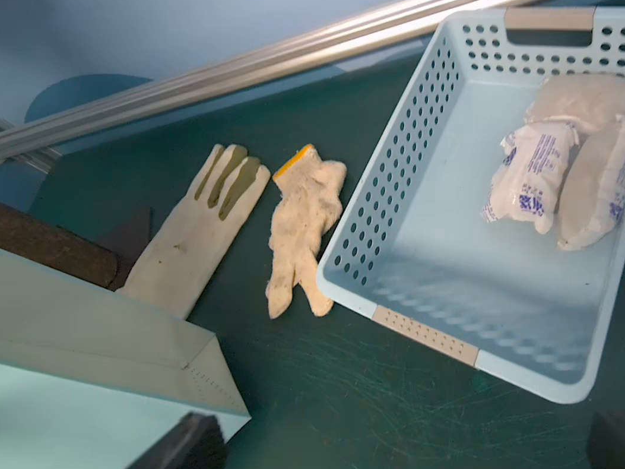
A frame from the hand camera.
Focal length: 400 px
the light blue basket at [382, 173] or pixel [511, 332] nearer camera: Pixel [511, 332]
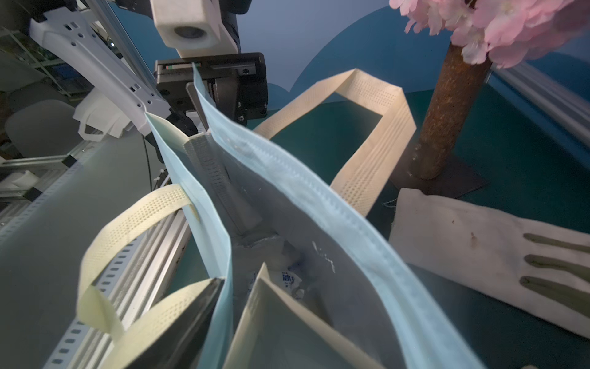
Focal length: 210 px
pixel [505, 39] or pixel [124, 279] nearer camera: Pixel [505, 39]
